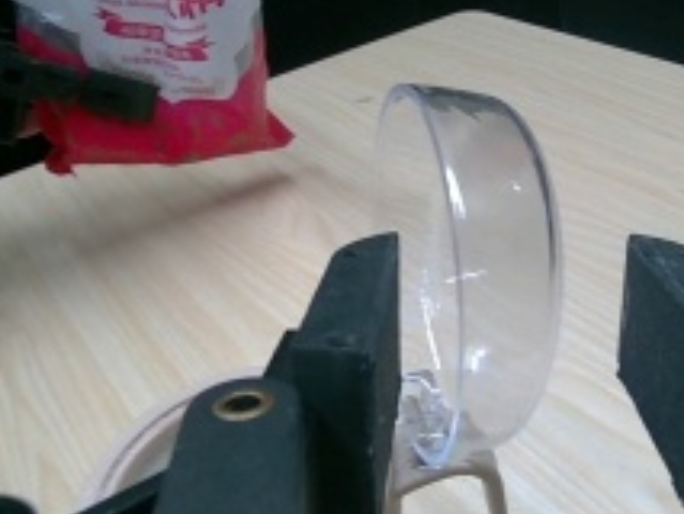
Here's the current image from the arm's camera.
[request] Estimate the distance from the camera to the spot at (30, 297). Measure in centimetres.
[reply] 43.2 centimeters from the camera.
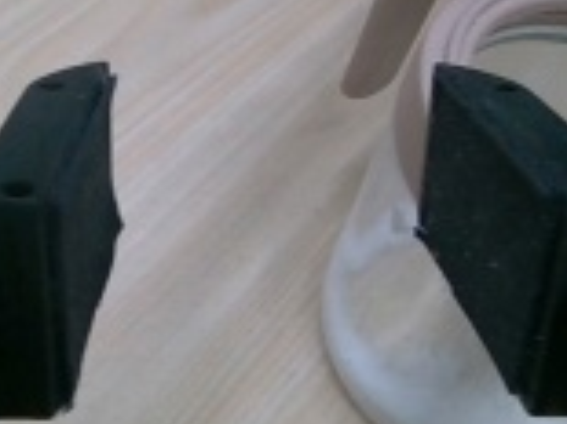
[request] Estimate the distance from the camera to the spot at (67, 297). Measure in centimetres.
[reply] 7.6 centimeters from the camera.
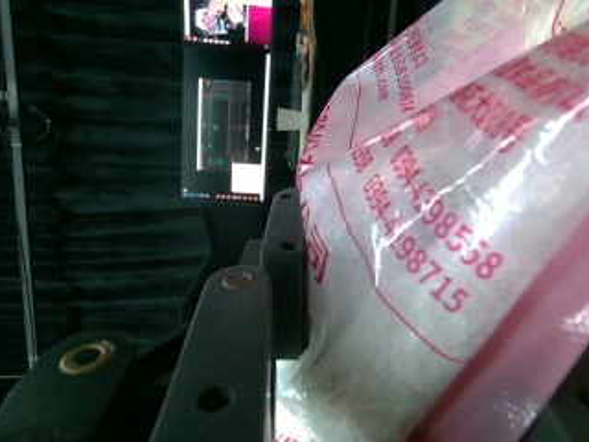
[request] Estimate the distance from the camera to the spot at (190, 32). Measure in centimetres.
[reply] 193.8 centimeters from the camera.
